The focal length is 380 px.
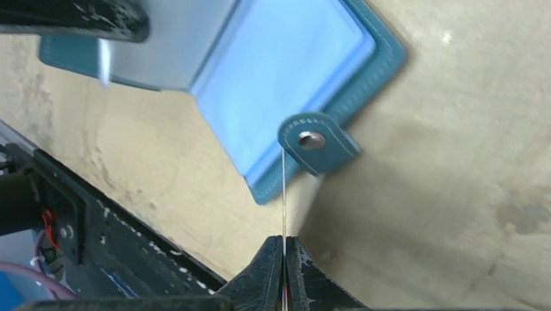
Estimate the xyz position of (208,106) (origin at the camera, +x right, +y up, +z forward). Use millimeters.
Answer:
(-36, 26, 210)

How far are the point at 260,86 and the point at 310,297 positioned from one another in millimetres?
119

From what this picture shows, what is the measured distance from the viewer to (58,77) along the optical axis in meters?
0.366

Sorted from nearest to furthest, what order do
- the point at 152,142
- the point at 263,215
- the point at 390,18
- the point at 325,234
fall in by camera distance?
the point at 390,18
the point at 325,234
the point at 263,215
the point at 152,142

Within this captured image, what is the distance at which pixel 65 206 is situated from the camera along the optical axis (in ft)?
1.219

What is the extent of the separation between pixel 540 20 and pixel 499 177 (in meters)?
0.050

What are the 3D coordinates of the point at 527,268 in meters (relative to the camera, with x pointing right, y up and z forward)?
(0.087, -0.039, 0.125)

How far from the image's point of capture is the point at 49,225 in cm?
40.1

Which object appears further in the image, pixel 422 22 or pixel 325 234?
pixel 325 234

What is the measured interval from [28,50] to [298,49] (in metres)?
0.364

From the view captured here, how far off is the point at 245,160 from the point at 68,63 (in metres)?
0.090

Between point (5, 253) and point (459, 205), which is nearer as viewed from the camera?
point (459, 205)

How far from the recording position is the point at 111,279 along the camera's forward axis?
34.2 cm

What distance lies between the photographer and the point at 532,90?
0.119m

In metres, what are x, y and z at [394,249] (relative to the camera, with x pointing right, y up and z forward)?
(0.051, -0.040, 0.158)

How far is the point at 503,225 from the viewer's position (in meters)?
0.128

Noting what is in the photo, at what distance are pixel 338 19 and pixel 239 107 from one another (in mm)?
66

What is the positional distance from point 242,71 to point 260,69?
0.012 meters

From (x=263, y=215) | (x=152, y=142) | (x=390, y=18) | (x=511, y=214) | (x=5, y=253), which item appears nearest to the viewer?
(x=511, y=214)

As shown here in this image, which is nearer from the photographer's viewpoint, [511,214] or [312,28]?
[511,214]

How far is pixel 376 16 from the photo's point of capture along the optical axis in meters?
0.145

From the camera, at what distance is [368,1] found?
0.500 ft

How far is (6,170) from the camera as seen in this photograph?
45.2 cm
